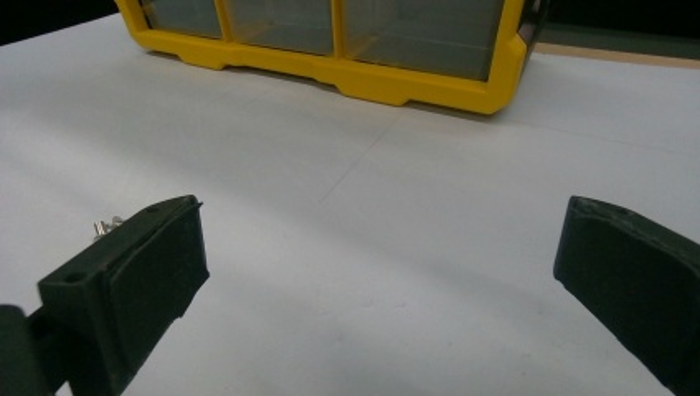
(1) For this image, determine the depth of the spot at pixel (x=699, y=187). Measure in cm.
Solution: The depth is 19.4 centimetres.
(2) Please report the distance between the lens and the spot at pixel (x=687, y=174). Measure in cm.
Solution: The depth is 20.3 centimetres.
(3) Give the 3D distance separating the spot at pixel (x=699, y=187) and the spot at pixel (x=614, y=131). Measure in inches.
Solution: Looks like 2.4 inches.
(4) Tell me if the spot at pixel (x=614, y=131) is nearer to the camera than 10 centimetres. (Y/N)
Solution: N
